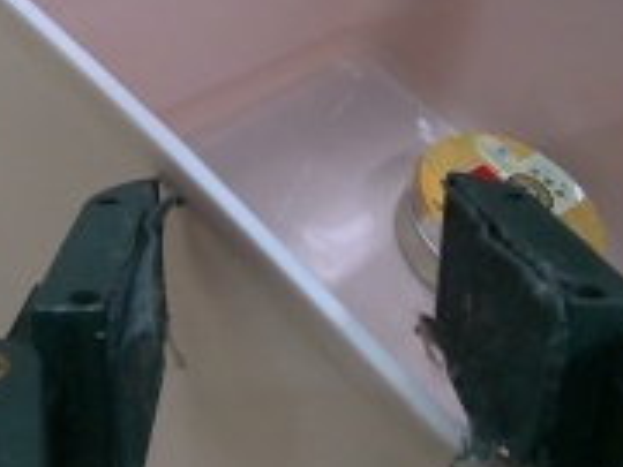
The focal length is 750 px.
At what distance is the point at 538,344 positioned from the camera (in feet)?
0.254

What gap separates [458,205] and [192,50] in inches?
7.36

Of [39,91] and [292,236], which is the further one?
[292,236]

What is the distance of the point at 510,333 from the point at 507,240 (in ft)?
0.033

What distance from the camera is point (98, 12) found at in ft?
0.715

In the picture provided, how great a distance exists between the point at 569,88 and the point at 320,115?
95 millimetres

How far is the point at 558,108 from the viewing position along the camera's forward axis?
297 millimetres

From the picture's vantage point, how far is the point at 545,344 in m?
0.076

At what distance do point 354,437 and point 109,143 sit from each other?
51 millimetres

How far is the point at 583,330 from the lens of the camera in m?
0.074

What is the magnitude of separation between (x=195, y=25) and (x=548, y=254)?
19.8 centimetres

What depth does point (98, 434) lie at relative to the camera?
0.237 ft

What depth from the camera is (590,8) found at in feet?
0.899

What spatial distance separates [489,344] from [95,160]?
0.205 feet

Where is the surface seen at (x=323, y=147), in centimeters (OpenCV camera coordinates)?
(0.4, -3.4, 29.1)

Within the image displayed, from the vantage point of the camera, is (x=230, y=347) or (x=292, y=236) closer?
(x=230, y=347)

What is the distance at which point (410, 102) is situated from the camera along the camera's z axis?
326 mm

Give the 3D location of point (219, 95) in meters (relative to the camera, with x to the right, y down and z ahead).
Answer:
(-0.035, -0.053, 0.283)

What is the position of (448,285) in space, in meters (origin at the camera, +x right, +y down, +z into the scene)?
(0.017, 0.006, 0.099)

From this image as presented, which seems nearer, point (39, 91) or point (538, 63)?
point (39, 91)

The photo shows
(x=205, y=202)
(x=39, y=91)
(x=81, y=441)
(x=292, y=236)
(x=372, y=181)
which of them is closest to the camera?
(x=81, y=441)

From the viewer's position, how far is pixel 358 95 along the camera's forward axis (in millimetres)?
317

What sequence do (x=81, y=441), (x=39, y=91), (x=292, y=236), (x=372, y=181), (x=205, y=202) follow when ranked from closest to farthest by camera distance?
1. (x=81, y=441)
2. (x=205, y=202)
3. (x=39, y=91)
4. (x=292, y=236)
5. (x=372, y=181)
